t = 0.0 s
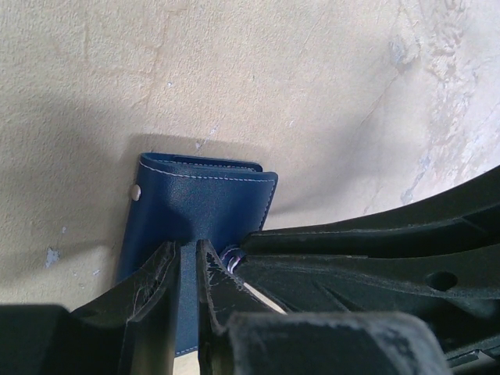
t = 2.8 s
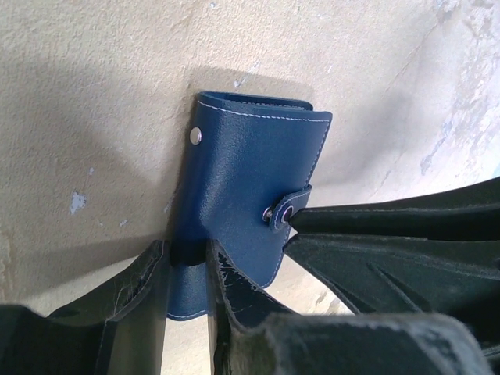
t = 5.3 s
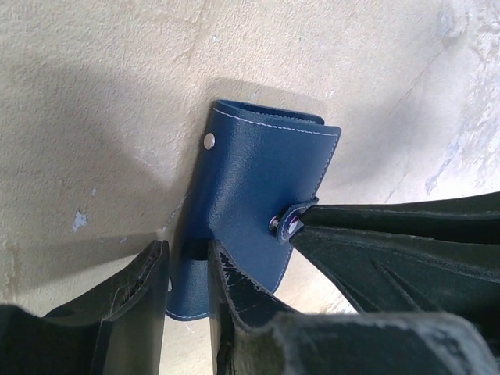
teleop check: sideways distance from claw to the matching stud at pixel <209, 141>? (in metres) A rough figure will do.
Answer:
right by 0.01
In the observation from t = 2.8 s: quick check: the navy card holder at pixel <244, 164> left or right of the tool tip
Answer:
right
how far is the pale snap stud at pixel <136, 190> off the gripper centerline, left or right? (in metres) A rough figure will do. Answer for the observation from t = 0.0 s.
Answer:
left by 0.02
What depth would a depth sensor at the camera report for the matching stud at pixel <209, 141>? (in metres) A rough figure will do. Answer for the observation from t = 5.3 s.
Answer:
0.14
